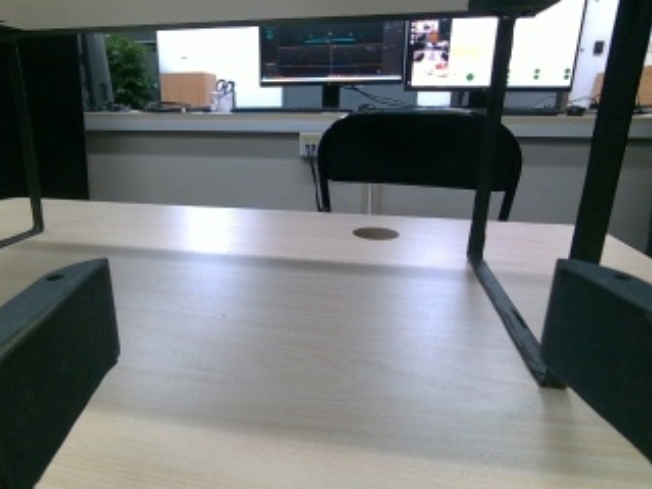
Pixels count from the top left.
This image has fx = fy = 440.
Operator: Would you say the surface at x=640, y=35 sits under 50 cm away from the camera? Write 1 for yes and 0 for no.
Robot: 1
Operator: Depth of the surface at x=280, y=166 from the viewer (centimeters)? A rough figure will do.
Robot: 164 cm.
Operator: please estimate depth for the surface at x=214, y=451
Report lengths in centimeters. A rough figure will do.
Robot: 20 cm.
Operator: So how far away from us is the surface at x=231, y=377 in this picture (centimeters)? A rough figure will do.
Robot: 25 cm.
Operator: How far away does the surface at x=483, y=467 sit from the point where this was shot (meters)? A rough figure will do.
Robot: 0.20 m.
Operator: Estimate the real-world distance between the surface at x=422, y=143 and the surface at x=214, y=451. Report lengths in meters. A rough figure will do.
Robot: 0.88 m.
